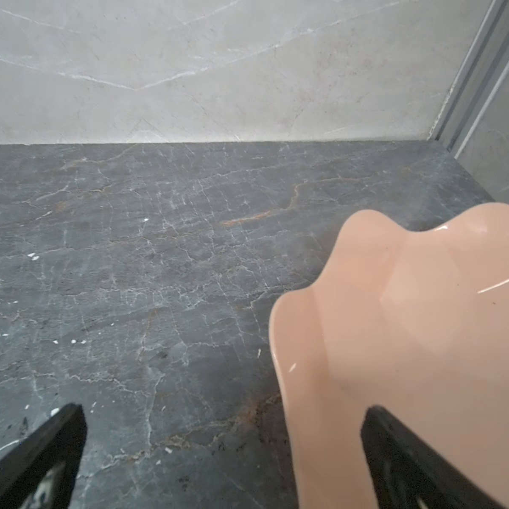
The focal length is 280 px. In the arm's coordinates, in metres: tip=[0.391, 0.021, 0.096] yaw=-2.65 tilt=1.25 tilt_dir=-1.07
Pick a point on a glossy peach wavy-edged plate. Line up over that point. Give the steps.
Glossy peach wavy-edged plate: at (453, 352)
Going straight down, the gripper lands at: (224, 474)
Gap right in the image: about 0.151 m
Gap up in the image: about 0.058 m
Image right, in the arm's axes = (cos(yaw), sin(yaw)) = (cos(-2.65), sin(-2.65)) = (-0.882, -0.472)
Image up, in the arm's axes = (-sin(yaw), cos(yaw)) = (0.472, -0.882)
Move = gap right * image right + gap up * image up = 0.151 * (-0.882, -0.472) + 0.058 * (0.472, -0.882) = (-0.106, -0.122) m
Target = tip + move = (0.391, 0.021) + (-0.106, -0.122) = (0.285, -0.101) m
Distance to move = sqrt((-0.106)^2 + (-0.122)^2) = 0.162 m
Lined up before moving (within 0.02 m)? 0.162 >= 0.02, so no
